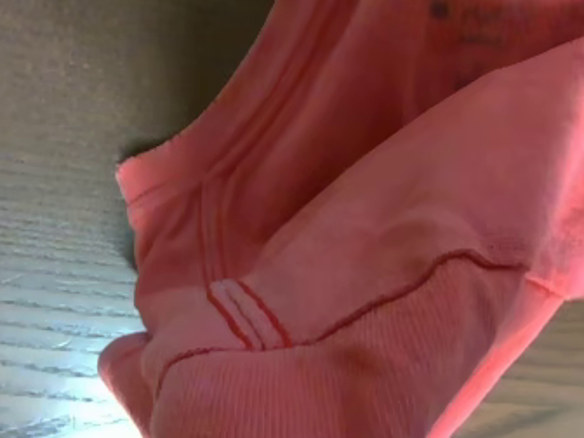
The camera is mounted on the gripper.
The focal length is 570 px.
Operator: How far does the camera sit from the spot at pixel x=499, y=44, in centimeters? Roughly is fine. Don't use digits.
Robot: Twenty-three centimetres
Operator: At what distance from the camera does the spot at pixel x=72, y=143 appear, in centimeters? Roughly is fine. Don't use digits.
Robot: Twenty-one centimetres
Operator: Could you estimate how far the spot at pixel x=244, y=212 is from the camera, in centimeters? Roughly is fine. Don't use digits.
Robot: Twenty-two centimetres
Operator: Using depth, how far is the spot at pixel x=131, y=195 from the spot at pixel x=282, y=23, in centimeters? Roughly is fine. Don't use digits.
Robot: Eight centimetres
